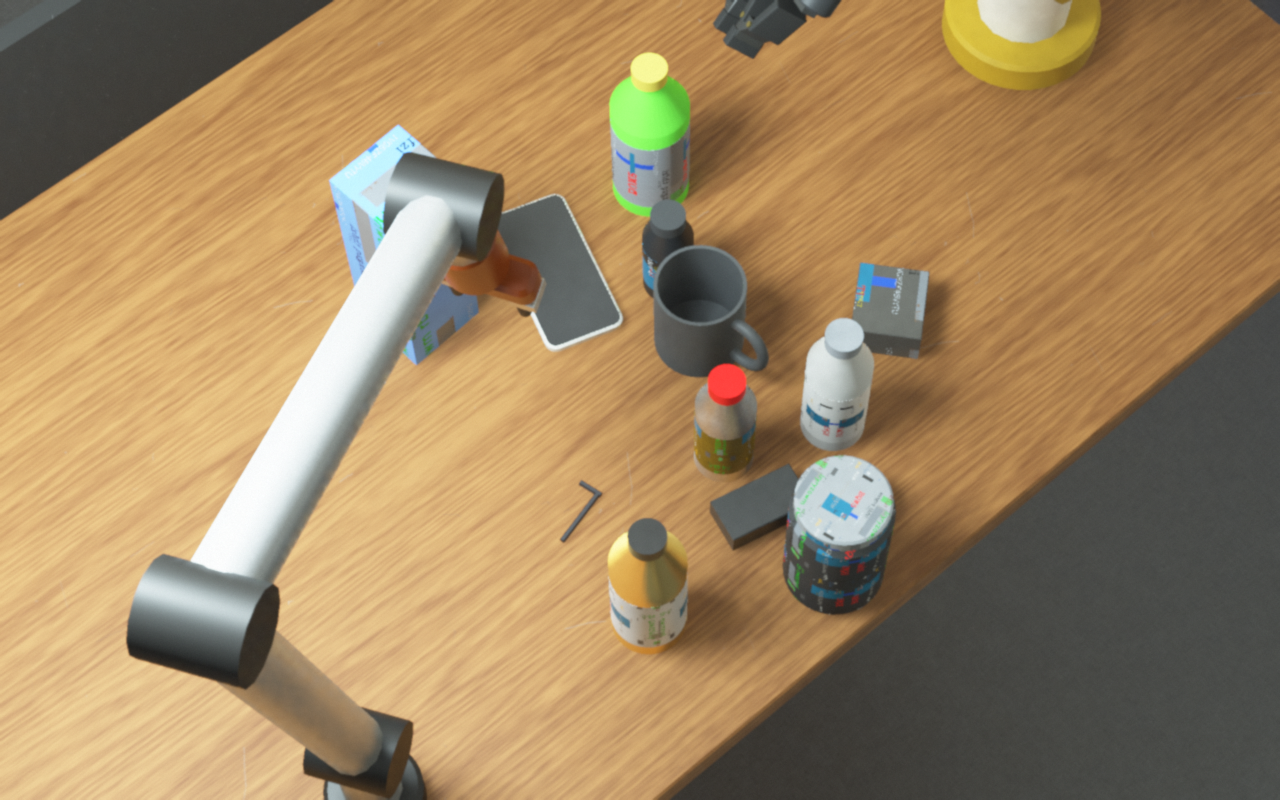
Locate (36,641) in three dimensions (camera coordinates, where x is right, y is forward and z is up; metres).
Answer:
(-0.484, 1.845, -0.194)

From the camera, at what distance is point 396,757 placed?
165.1 centimetres

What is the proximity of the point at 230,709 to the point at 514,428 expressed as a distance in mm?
330

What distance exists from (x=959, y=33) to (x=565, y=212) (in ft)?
1.292

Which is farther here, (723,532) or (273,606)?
(723,532)

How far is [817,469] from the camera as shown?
1.758m

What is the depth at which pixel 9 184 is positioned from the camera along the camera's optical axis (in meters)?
2.005

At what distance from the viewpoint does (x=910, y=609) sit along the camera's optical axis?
2.823m

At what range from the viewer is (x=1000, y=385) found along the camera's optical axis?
1.944 m

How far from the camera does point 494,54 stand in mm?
2111

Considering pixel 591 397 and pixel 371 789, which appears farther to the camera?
pixel 591 397

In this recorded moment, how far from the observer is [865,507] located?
1.743 metres

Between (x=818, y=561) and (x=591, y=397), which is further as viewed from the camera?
(x=591, y=397)

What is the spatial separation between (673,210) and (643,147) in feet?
0.220

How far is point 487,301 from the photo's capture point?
198.8 centimetres

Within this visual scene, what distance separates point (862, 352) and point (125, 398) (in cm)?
62.6

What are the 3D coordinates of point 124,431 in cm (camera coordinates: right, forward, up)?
(-43.3, 193.3, -2.6)
